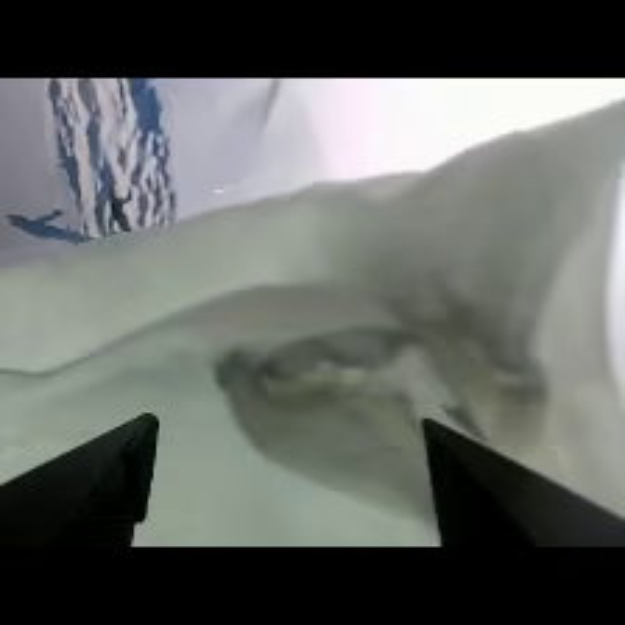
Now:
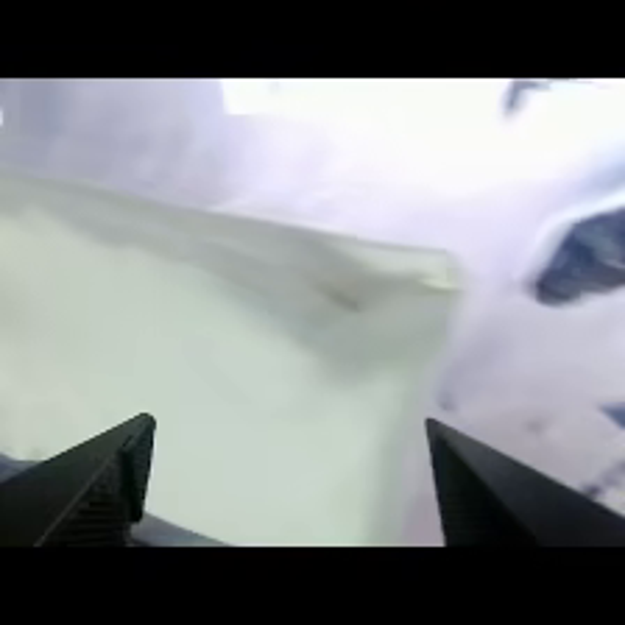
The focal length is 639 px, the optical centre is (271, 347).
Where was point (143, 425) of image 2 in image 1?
on the gripper
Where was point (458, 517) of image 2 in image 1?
on the gripper
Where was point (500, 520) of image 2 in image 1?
on the gripper
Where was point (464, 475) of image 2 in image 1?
on the gripper
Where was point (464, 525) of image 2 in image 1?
on the gripper
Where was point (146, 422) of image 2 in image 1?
on the gripper
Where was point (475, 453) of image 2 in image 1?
on the gripper
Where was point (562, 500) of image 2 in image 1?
on the gripper
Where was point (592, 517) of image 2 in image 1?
on the gripper
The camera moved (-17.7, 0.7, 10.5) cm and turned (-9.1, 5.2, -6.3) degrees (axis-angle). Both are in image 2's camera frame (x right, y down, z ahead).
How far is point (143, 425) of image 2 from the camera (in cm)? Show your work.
Match in image 1: it moves with the camera, so can't triangulate
Depth: about 18.4 cm
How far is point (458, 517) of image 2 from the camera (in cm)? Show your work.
Match in image 1: it moves with the camera, so can't triangulate
Depth: about 16.9 cm
